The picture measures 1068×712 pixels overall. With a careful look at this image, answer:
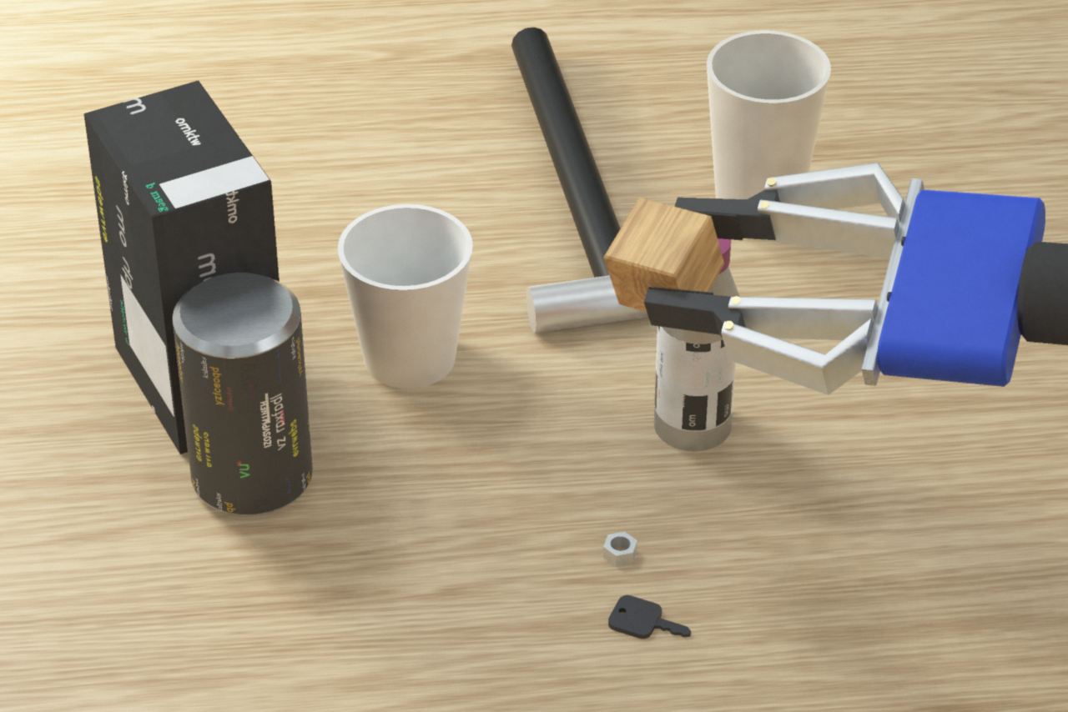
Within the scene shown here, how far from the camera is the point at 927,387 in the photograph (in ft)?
5.027

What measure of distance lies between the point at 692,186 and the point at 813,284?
0.116 m

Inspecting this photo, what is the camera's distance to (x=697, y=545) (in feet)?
4.720

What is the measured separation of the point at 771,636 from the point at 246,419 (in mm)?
293

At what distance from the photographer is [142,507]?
1.460m

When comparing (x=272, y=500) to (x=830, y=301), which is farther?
(x=272, y=500)

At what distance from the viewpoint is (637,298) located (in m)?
1.351

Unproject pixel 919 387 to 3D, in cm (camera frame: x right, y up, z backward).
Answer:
(21.8, -1.8, -153.2)

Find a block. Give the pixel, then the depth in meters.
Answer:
[662,253], 1.327 meters

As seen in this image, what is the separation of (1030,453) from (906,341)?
0.249m

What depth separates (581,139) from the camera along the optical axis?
65.60 inches

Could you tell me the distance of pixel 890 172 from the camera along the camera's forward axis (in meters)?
1.680

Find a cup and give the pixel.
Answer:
(763,108)

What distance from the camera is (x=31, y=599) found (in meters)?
1.409

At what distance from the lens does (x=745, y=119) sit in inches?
61.61

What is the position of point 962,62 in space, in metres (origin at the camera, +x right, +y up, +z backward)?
(0.280, 0.192, -1.769)

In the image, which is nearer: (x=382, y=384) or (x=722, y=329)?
(x=722, y=329)

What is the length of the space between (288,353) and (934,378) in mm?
336

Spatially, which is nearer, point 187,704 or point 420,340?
point 187,704
